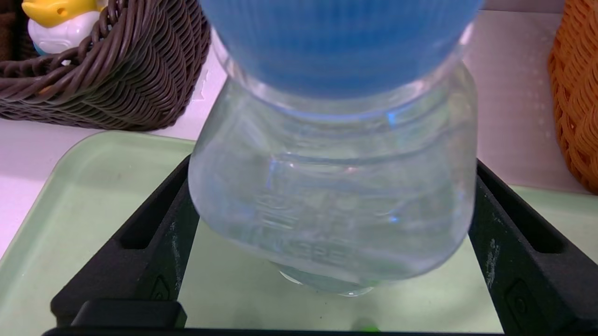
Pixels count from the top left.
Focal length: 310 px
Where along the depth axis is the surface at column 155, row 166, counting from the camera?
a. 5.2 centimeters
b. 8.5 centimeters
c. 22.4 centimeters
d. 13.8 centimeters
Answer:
c
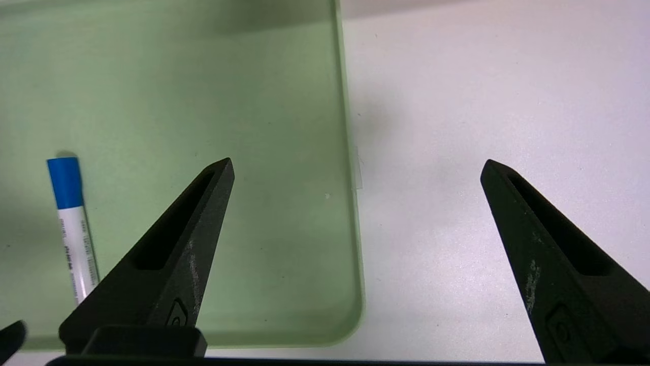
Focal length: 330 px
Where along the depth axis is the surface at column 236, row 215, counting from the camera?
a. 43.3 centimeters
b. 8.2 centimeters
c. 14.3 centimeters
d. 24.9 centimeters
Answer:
d
